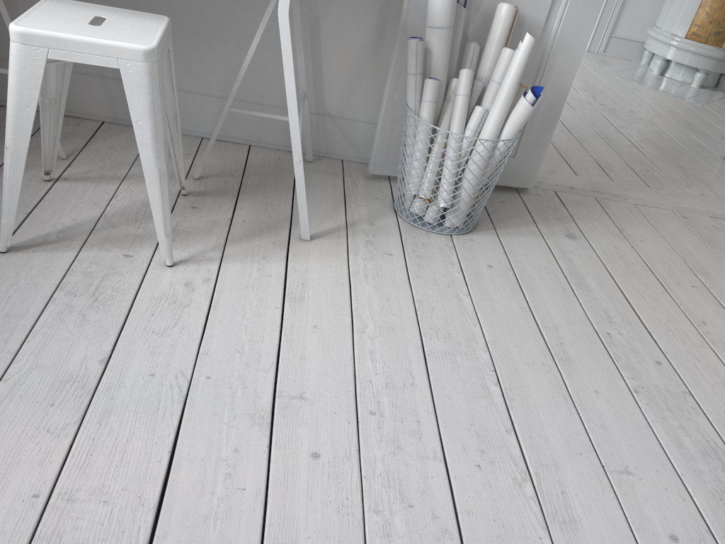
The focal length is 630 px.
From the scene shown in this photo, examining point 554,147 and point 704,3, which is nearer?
point 554,147

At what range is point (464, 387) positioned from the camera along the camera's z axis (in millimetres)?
1437

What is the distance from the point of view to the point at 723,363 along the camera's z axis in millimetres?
1740

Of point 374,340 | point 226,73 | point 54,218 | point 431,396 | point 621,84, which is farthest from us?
point 621,84

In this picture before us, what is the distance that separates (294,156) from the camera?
1.69 metres

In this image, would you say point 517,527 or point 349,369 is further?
point 349,369

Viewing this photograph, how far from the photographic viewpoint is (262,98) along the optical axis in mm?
2251

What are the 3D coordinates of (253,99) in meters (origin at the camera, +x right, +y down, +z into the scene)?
(-0.39, -0.61, 2.25)

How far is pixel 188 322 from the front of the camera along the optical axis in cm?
144

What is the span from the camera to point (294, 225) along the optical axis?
6.24 ft

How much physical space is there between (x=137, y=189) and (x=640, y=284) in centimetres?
160

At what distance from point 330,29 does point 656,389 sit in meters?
1.51

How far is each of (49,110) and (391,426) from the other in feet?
4.13

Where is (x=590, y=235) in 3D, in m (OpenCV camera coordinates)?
(0.82, -0.12, 2.25)

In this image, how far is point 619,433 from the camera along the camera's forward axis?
1.41 meters

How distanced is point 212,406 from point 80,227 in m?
0.73

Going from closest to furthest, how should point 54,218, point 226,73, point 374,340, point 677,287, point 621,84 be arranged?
1. point 374,340
2. point 54,218
3. point 677,287
4. point 226,73
5. point 621,84

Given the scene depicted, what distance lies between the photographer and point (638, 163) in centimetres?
304

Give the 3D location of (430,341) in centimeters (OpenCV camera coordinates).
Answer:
(17, 18, 156)

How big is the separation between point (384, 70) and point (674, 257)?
1.22 metres

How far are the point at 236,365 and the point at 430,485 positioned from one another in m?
0.48

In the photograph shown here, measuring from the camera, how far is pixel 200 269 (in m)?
1.62

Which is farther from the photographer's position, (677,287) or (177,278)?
(677,287)
